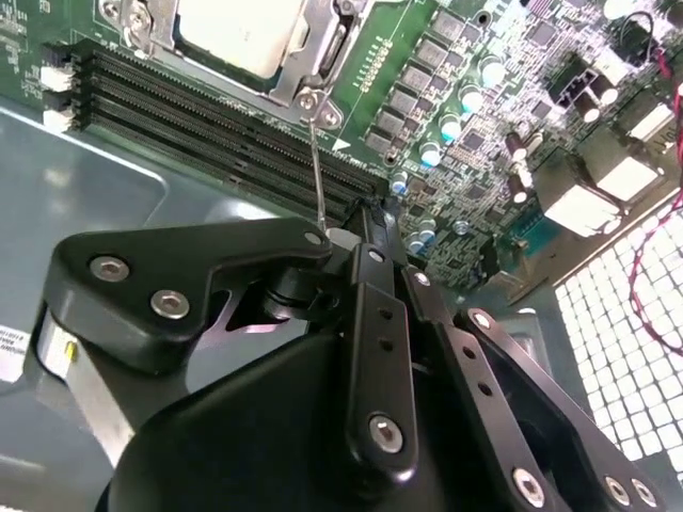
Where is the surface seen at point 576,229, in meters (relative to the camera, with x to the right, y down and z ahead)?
(0.096, -0.009, 0.171)

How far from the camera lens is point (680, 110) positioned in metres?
0.142

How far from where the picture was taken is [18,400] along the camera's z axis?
0.418ft

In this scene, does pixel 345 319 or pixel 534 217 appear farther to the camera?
pixel 534 217

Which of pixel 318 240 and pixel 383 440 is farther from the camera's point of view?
pixel 318 240

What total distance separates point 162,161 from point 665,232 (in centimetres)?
21.5

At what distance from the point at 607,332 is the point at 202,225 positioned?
14.5 centimetres

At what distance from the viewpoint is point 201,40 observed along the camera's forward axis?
0.159 m

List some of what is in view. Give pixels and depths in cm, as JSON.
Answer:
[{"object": "thin socket lever", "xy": [319, 190], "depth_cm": 20.3}]

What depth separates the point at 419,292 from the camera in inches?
4.63

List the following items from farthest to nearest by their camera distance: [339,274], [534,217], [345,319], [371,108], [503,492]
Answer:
[534,217]
[371,108]
[339,274]
[345,319]
[503,492]

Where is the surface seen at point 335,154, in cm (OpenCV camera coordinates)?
(-0.2, -4.5, 19.5)

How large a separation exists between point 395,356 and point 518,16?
0.440 feet

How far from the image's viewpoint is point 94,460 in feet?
0.416

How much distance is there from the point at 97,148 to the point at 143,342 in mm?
173

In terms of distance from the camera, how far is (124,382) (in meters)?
0.067

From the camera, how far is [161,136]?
0.649ft

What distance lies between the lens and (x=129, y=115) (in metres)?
0.191
